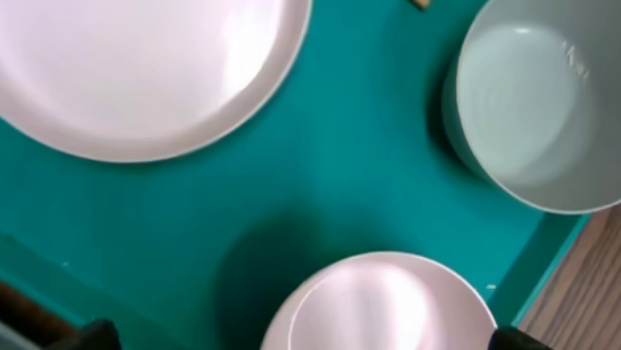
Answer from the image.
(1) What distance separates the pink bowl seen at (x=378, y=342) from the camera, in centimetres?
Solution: approximately 24.7 centimetres
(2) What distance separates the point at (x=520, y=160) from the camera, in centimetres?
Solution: approximately 25.3 centimetres
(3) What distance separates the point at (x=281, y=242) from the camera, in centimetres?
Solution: approximately 24.4 centimetres
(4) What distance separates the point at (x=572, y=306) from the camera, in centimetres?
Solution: approximately 26.4 centimetres
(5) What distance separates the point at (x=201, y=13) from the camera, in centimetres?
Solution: approximately 23.8 centimetres
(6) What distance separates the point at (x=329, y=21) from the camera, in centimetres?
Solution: approximately 24.6 centimetres
